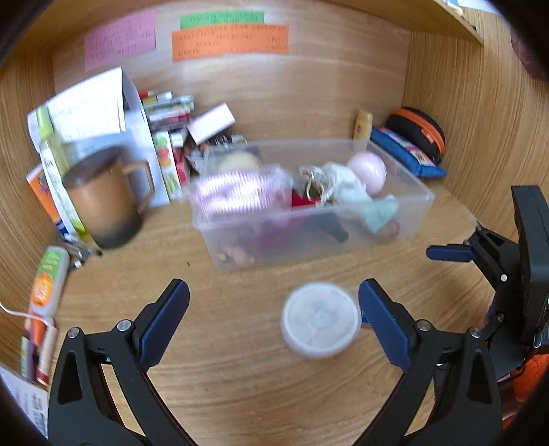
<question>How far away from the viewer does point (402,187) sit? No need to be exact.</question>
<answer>24 centimeters</answer>
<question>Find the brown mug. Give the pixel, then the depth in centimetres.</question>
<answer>(103,202), 18 centimeters</answer>
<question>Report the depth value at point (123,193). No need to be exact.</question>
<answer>21 centimeters</answer>
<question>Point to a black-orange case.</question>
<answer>(420,132)</answer>
